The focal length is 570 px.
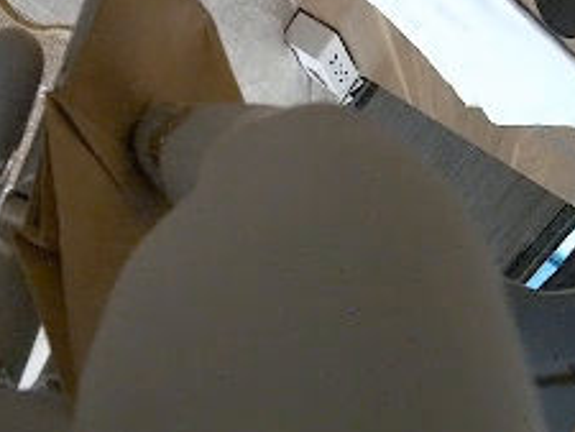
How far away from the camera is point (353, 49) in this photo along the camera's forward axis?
0.898 m

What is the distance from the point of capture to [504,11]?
497 millimetres

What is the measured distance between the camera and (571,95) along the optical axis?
558mm

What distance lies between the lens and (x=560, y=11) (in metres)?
0.390

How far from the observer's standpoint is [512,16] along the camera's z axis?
1.632ft

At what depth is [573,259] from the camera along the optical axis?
218.2cm

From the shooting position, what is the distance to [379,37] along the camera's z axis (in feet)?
2.530

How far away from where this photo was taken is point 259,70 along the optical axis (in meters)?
0.860

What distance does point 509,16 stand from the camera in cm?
50.0
